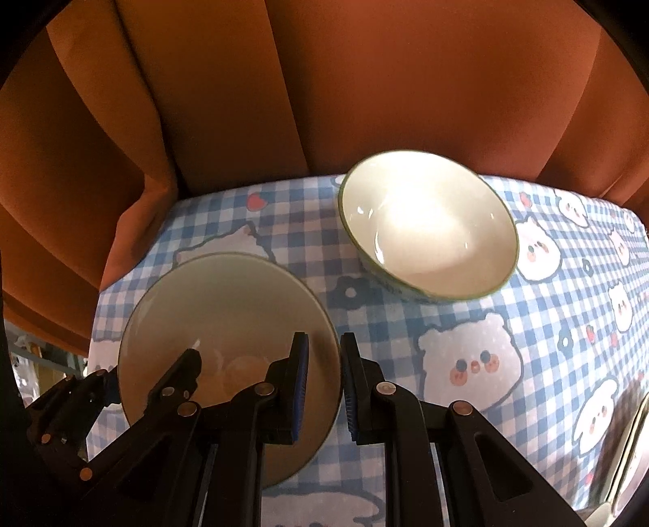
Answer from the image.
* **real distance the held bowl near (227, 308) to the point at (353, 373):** 89 mm
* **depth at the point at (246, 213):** 236 mm
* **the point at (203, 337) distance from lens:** 143 mm
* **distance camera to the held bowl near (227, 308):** 142 mm
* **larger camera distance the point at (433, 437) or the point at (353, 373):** the point at (353, 373)
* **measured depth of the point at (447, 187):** 171 mm
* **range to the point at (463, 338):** 172 mm
